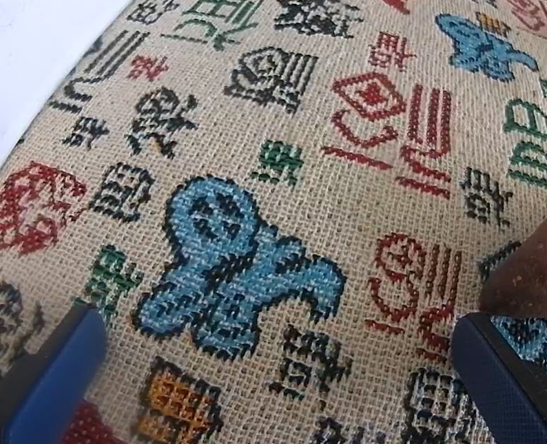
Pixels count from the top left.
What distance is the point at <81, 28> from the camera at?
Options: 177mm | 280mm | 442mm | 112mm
177mm

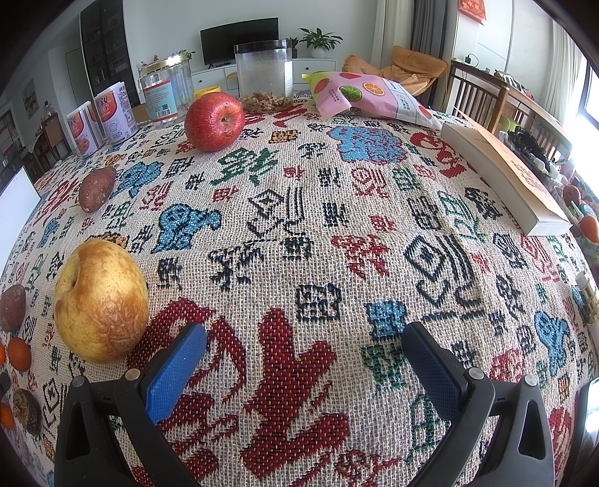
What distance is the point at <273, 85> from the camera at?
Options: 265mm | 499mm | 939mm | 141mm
265mm

